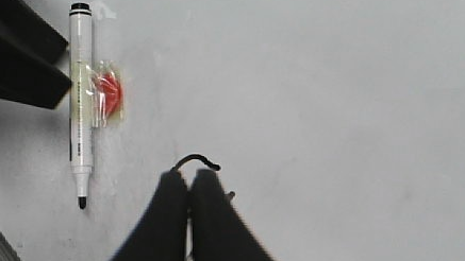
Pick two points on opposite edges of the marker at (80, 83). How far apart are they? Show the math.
Actual size ≈ 14.1 cm
Edge pixels: (80, 3), (82, 208)
Size in pixels = √((82 − 80)² + (208 − 3)²) = 205 px
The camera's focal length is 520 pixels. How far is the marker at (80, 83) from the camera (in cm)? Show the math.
Distance = focal length × actual size / size in pixels = 520 × 14.1 / 205 = 35.8 cm
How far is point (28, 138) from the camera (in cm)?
38.5
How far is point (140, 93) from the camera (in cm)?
35.8
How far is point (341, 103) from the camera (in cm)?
30.6
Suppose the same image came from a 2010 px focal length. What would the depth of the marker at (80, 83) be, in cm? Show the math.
Distance = focal length × actual size / size in pixels = 2010 × 14.1 / 205 = 138.2 cm
